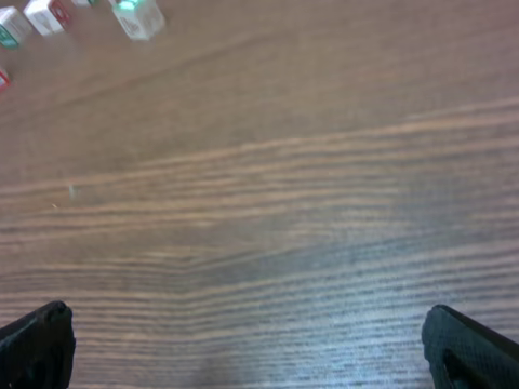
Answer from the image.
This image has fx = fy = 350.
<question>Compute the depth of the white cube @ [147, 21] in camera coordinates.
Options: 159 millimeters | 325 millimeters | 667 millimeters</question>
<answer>325 millimeters</answer>
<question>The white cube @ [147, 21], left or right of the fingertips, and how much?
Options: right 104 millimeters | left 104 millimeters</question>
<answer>left 104 millimeters</answer>
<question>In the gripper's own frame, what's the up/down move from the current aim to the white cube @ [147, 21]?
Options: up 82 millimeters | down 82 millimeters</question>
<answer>up 82 millimeters</answer>
